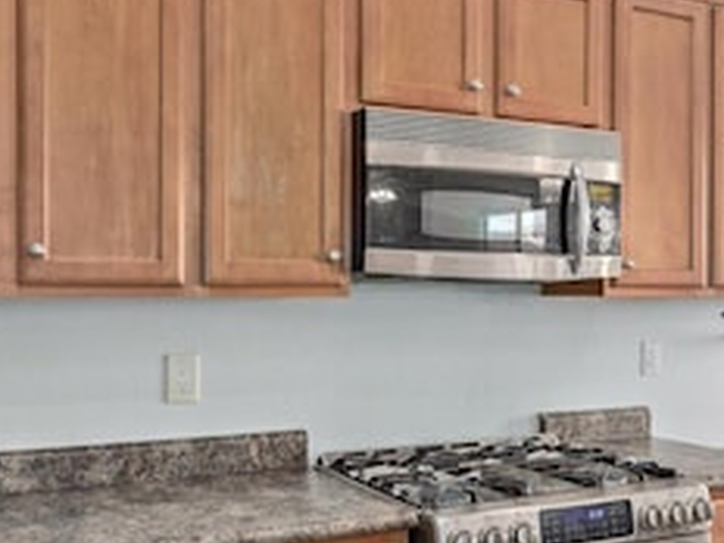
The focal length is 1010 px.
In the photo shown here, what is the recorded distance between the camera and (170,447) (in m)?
2.66

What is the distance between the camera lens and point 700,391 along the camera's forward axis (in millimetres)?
3555

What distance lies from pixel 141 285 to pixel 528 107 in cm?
118

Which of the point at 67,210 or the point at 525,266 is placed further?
the point at 525,266

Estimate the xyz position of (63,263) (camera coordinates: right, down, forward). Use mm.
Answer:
(-654, -15, 2267)

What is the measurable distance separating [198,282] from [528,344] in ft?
4.10

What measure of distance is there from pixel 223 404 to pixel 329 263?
524 millimetres

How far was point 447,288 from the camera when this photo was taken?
3.07 metres

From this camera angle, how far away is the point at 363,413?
294 cm

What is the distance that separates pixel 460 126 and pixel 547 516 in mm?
1026

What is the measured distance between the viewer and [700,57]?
122 inches

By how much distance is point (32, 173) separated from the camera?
2.24 m

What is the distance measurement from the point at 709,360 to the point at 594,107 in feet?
3.87

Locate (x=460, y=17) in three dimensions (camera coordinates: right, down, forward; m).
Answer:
(0.27, -0.68, 2.72)

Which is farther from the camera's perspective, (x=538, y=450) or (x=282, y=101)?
(x=538, y=450)

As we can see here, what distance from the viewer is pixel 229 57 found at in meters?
2.44

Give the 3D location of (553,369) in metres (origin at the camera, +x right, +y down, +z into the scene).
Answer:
(0.63, 0.32, 3.27)

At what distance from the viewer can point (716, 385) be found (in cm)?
359

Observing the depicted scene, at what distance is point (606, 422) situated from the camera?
333 cm

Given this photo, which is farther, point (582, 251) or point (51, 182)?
point (582, 251)

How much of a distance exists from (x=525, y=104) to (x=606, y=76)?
313mm
